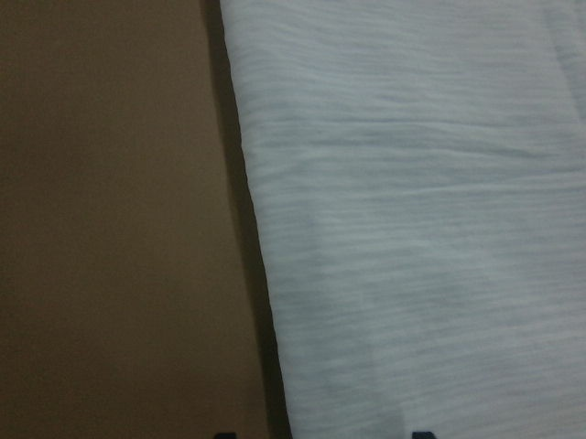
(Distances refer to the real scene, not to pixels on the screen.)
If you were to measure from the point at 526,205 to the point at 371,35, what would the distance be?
10.8cm

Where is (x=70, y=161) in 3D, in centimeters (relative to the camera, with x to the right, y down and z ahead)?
(-8.6, -2.3, 16.3)

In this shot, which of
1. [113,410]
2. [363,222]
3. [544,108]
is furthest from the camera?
[544,108]

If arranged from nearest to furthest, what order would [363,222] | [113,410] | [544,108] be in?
[113,410] → [363,222] → [544,108]

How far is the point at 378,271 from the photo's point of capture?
0.169m

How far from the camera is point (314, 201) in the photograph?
169 mm

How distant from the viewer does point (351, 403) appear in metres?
0.155

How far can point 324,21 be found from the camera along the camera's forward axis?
0.195 metres

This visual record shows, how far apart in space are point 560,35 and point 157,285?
0.237 meters

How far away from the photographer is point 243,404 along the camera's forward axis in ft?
0.515

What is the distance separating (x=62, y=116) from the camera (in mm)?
166

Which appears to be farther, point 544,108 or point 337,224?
point 544,108

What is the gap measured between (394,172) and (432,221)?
2.7 cm

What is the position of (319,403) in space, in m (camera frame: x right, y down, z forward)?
(0.009, 0.066, 0.154)

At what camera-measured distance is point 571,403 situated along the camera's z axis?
0.572 feet

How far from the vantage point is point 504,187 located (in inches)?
7.79

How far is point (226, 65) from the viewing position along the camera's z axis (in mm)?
185

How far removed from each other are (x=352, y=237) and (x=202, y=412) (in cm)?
8.6

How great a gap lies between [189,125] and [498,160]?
0.142m

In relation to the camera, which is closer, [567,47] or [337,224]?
[337,224]

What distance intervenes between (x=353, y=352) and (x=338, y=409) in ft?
0.068

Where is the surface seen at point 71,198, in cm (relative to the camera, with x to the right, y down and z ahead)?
(-8.4, -0.9, 16.0)

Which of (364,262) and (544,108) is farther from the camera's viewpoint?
(544,108)
